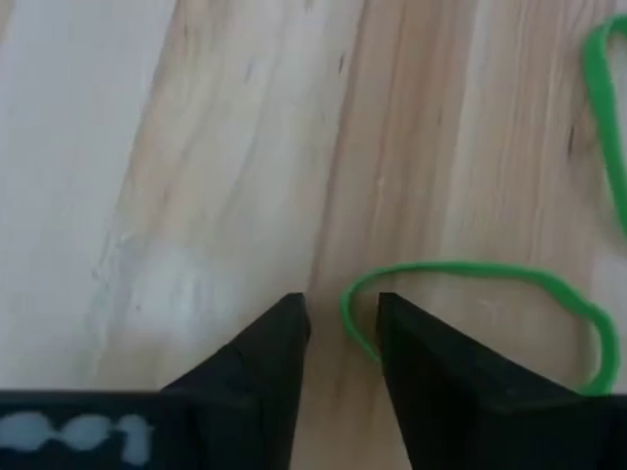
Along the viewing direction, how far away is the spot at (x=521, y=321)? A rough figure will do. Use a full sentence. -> From where the picture was taken, the spot at (x=521, y=321) is about 11 cm away.
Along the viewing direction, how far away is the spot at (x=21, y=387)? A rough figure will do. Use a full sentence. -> From where the picture was taken, the spot at (x=21, y=387) is about 10 cm away.
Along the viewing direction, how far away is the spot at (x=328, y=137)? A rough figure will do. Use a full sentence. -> From where the picture was taken, the spot at (x=328, y=137) is about 11 cm away.
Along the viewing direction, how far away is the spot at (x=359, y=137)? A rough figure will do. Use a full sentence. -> From where the picture was taken, the spot at (x=359, y=137) is about 11 cm away.
